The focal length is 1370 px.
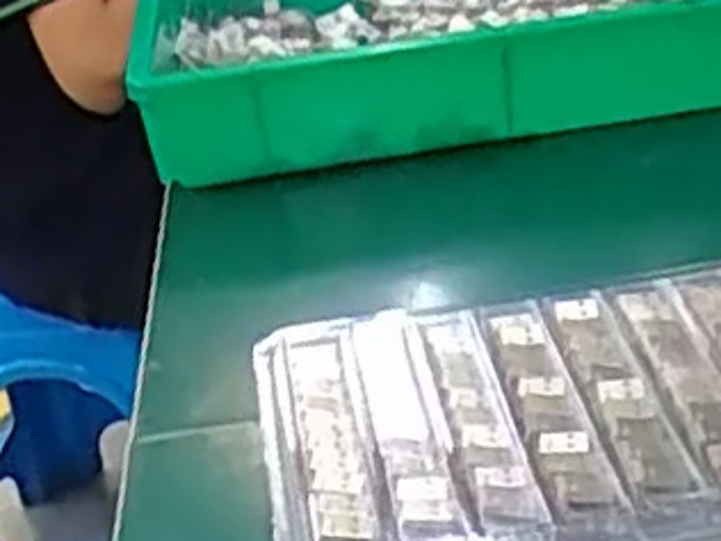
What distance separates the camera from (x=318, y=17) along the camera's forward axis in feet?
3.426

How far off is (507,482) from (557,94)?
2.078 feet

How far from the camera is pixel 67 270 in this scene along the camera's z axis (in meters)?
1.267

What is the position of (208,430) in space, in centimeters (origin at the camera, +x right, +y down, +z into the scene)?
(-6.7, 7.1, 61.8)

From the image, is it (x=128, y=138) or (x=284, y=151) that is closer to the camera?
(x=284, y=151)

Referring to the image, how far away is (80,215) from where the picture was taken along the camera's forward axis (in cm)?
119.5

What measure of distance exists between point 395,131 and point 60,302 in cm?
60.9

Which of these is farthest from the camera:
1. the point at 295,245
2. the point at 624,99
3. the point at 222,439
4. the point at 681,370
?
the point at 624,99

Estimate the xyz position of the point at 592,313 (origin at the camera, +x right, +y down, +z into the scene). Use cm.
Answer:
(9.9, 1.8, 58.0)

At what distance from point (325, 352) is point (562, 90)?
1.887 ft

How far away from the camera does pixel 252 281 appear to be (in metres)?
0.766

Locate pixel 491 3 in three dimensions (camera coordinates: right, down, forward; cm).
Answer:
(10.0, -20.4, 104.9)

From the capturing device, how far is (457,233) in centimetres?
83.2

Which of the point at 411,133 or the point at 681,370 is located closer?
the point at 681,370

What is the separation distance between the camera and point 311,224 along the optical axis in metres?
0.829

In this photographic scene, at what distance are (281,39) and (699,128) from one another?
34.5 cm

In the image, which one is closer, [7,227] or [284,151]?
[284,151]

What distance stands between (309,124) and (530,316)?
0.291 m

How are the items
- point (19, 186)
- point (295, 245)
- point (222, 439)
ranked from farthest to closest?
point (19, 186) > point (295, 245) > point (222, 439)

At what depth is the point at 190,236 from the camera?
80.8 cm

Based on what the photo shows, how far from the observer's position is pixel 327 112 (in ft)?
2.706

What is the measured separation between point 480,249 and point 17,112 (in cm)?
53.2

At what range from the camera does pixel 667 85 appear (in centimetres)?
98.9
